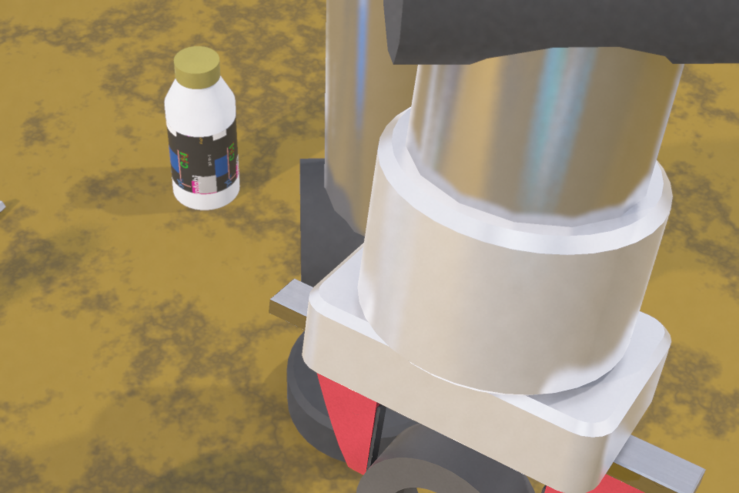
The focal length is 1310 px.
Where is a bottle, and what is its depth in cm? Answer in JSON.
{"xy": [202, 132], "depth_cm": 87.7}
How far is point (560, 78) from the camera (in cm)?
27.5
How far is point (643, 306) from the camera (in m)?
0.87
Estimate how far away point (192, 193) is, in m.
0.92
